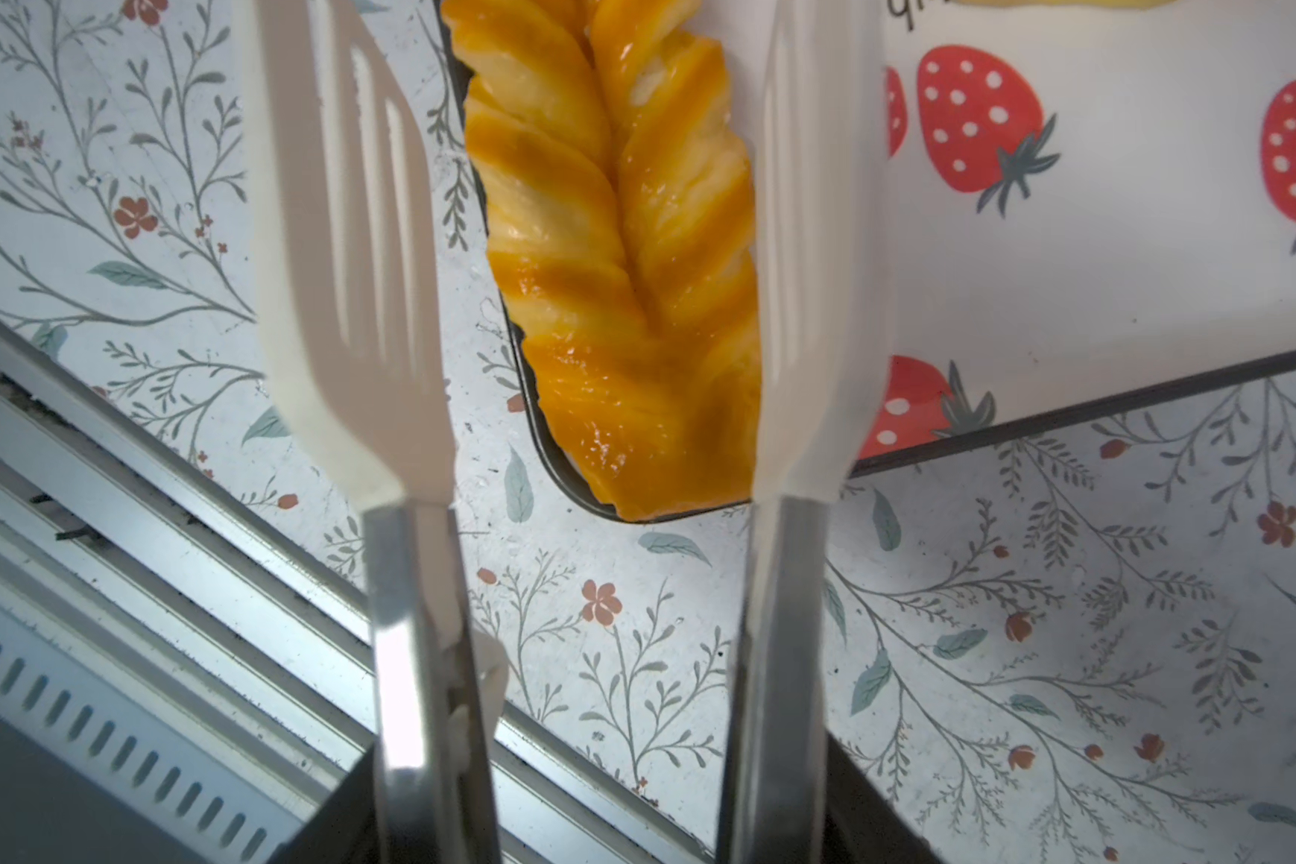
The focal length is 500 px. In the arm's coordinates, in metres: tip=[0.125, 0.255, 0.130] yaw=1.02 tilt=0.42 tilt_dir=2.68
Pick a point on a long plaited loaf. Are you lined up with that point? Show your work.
Long plaited loaf: at (604, 146)
Spot straight below the gripper: (611, 527)
Error right in the image ≈ -0.002 m
Error up in the image ≈ 0.129 m
Image right, in the arm's axes = (cos(yaw), sin(yaw)) = (cos(1.02), sin(1.02)) = (0.523, 0.852)
Image up, in the arm's axes = (-sin(yaw), cos(yaw)) = (-0.852, 0.523)
Move = error right × image right + error up × image up = -0.002 × (0.523, 0.852) + 0.129 × (-0.852, 0.523) = (-0.111, 0.066) m
Target = tip + move = (0.125, 0.255) + (-0.111, 0.066) = (0.014, 0.321) m
Length of the move = √((-0.111)² + 0.066²) = 0.129 m
Lined up (within 0.02 m)? 0.129 ≥ 0.02, so no
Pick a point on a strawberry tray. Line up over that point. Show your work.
Strawberry tray: at (1106, 186)
Spot straight below the gripper: (611, 527)
Error right in the image ≈ 0.196 m
Error up in the image ≈ 0.130 m
Image right, in the arm's axes = (cos(yaw), sin(yaw)) = (cos(1.02), sin(1.02)) = (0.523, 0.852)
Image up, in the arm's axes = (-sin(yaw), cos(yaw)) = (-0.852, 0.523)
Move = error right × image right + error up × image up = 0.196 × (0.523, 0.852) + 0.130 × (-0.852, 0.523) = (-0.008, 0.235) m
Target = tip + move = (0.125, 0.255) + (-0.008, 0.235) = (0.117, 0.490) m
Length of the move = √((-0.008)² + 0.235²) = 0.235 m
Lined up already (within 0.02 m)? 0.235 ≥ 0.02, so no
